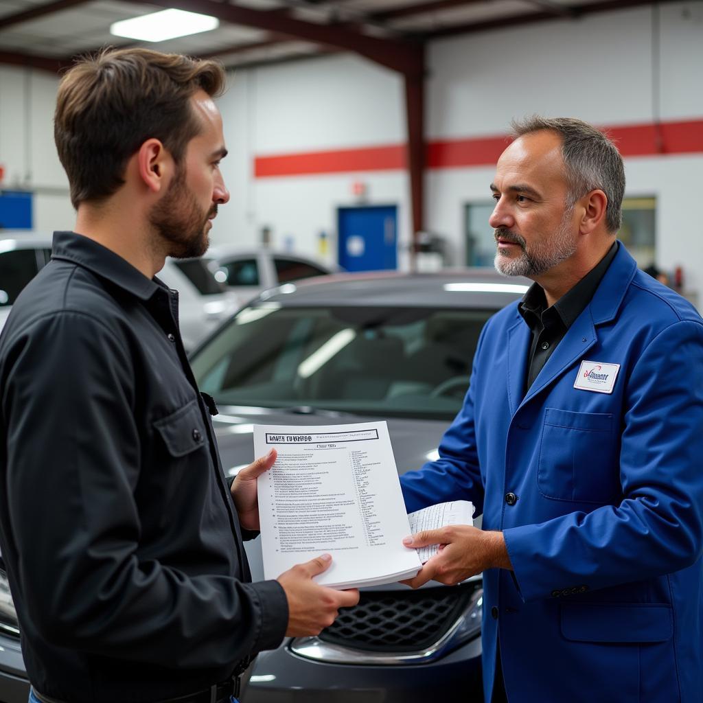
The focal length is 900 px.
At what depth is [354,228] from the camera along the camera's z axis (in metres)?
14.3

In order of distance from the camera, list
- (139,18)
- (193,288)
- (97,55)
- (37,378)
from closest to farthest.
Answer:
(37,378) → (97,55) → (193,288) → (139,18)

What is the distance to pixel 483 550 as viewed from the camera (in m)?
1.61

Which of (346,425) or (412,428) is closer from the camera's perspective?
(346,425)

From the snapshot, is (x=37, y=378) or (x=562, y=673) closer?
(x=37, y=378)

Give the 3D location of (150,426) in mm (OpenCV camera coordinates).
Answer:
(-269, 100, 1196)

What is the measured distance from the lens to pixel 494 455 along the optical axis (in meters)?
1.78

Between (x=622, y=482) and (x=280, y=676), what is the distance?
0.94m

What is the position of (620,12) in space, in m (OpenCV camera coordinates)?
(3.37, -4.25, 11.22)

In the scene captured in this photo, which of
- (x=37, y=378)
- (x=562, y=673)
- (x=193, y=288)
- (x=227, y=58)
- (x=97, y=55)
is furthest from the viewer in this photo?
(x=227, y=58)

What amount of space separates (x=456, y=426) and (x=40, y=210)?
1461 cm

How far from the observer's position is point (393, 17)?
12383mm

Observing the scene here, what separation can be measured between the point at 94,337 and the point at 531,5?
11.6 metres

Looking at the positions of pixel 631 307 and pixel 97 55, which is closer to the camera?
pixel 97 55

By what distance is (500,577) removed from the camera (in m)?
1.73

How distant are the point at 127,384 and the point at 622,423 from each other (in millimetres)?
890

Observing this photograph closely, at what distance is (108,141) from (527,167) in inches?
34.8

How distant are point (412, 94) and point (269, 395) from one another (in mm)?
10510

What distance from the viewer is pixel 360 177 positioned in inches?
554

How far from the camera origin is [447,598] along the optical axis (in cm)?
216

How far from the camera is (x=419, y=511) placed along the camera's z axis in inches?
68.9

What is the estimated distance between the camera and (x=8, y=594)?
221 centimetres

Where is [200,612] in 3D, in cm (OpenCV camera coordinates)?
(-20, 34, 117)
